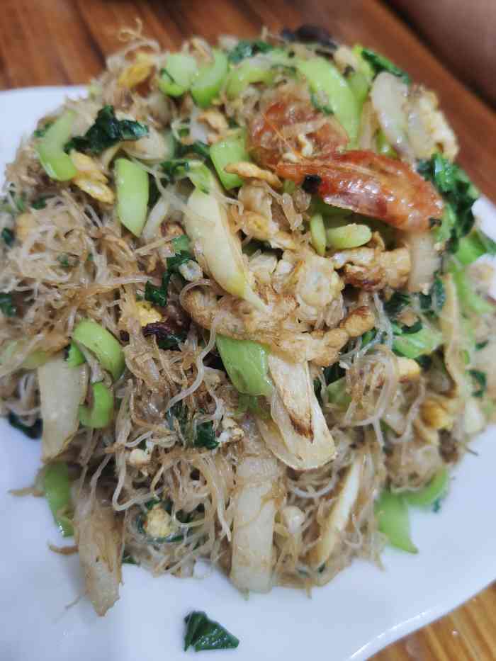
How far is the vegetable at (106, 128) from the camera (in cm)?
16.1
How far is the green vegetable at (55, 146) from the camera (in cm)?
16.9
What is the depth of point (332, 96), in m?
0.16
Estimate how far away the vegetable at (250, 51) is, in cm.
26.7
